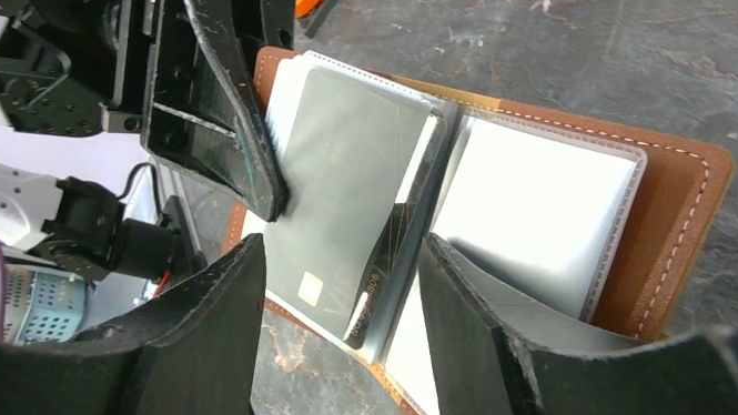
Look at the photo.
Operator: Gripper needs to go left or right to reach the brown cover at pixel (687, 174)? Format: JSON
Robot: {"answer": "right"}
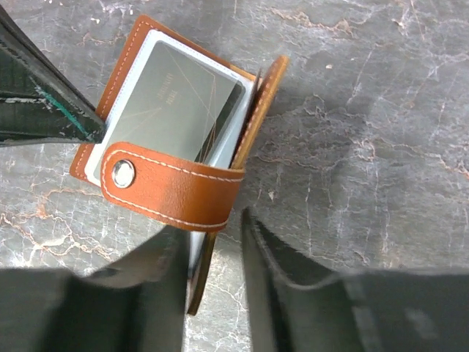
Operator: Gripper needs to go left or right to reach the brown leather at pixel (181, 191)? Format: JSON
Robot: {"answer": "left"}
